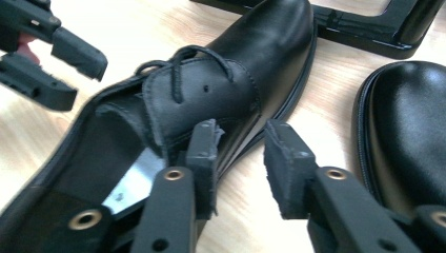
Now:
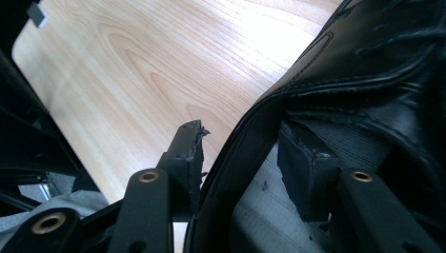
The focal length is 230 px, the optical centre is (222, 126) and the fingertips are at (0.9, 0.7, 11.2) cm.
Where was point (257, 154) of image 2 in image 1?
[112, 171]
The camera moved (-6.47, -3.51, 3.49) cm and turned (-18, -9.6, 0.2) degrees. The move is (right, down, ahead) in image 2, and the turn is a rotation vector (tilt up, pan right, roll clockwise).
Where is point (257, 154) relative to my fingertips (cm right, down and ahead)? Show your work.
Same point in image 1: (112, 171)
Lens distortion: small
Corrected for the turn = (112, 171) rotated by (18, 9.6, -0.2) degrees = (157, 98)
Parallax in x = 157 - 257 = -100 px
Pixels from centre = 157 - 222 = -65 px
Depth = (focal length * move right - pixels from centre * move ahead) / parallax = (230 * (-6.47) - (-65) * 3.49) / (-100) = (-1488.1 - (-226.85)) / (-100) = -1261.25 / (-100) = 12.6 cm
Right of the camera = (x - centre x) * depth / focal length = (257 - 222) * 12.6 / 230 = 1.9 cm
Down from the camera = (y - centre y) * depth / focal length = (154 - 126) * 12.6 / 230 = 1.5 cm
Offset = (right, down, depth) - fingertips = (1.9, 1.5, 12.6) - (0.9, 0.7, 11.2) = (1.0, 0.8, 1.4) cm
Between the fingers? maybe
